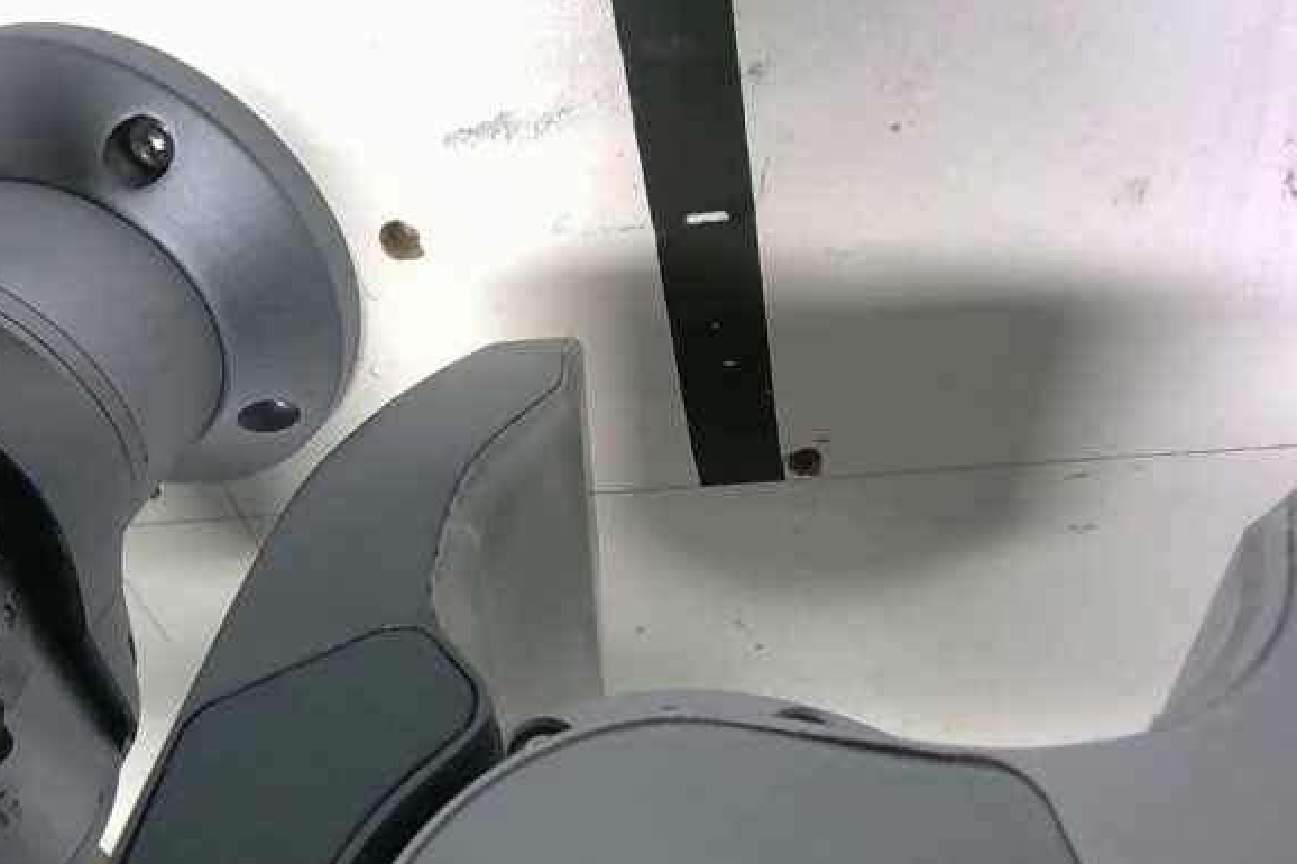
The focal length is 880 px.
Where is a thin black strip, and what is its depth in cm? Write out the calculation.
Position in the image: (692, 180)
Edges: (646, 189), (751, 177)
Size in the image = sqrt((751 - 646)^2 + (189 - 177)^2) = 106 px
Physical size ≈ 2.0 cm
Distance from the camera = focal length * physical size / size in the image = 880 * 2.0 / 106 = 16.6 cm
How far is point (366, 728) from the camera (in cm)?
6.7
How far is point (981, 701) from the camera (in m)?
0.25
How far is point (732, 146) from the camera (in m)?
0.16
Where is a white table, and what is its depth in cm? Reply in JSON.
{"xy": [1028, 158], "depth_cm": 15.6}
